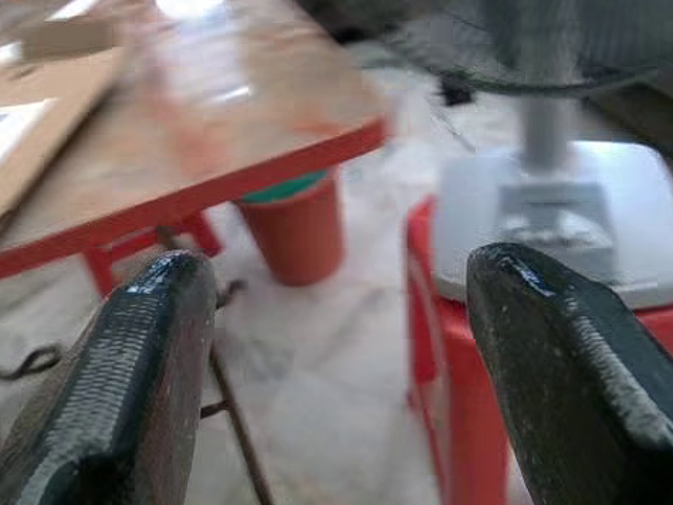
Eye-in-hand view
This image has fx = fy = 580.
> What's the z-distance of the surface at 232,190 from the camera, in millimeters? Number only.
353
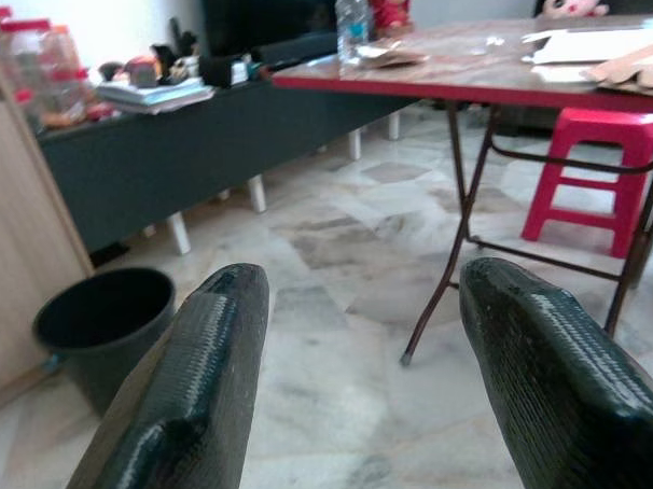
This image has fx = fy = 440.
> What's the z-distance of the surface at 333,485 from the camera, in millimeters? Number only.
877
